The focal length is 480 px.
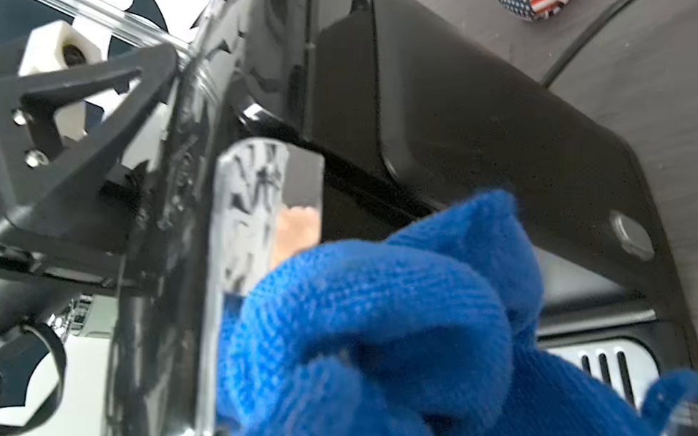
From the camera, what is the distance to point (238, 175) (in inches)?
4.79

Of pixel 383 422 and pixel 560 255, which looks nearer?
pixel 383 422

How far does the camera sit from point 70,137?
18.9 centimetres

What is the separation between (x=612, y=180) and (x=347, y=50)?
0.530 feet

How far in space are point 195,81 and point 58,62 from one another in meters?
0.124

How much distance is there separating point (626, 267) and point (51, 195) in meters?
0.234

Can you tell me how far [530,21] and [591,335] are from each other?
0.231 metres

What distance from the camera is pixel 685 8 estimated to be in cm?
26.9

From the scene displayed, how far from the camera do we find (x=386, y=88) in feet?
0.525

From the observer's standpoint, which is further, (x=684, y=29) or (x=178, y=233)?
(x=684, y=29)

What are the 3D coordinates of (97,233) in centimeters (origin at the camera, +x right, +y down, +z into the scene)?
(-8.6, 0.4, 16.7)

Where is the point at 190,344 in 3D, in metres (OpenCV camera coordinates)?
(-0.037, 0.026, 0.115)

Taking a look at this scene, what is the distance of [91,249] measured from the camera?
0.548 feet

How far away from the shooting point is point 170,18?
0.832 m

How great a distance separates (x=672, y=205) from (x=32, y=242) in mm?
293

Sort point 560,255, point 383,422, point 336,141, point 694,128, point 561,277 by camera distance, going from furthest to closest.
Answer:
point 694,128 > point 561,277 > point 560,255 > point 336,141 > point 383,422

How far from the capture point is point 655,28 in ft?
0.921

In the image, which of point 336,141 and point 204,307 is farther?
point 336,141

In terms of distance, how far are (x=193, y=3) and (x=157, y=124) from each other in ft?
2.327

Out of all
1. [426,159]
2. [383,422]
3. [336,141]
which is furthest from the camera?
[426,159]

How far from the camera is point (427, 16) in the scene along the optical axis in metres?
0.192

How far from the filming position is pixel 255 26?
0.137 m

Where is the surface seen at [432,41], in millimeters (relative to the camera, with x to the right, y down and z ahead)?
(33, -67, 187)
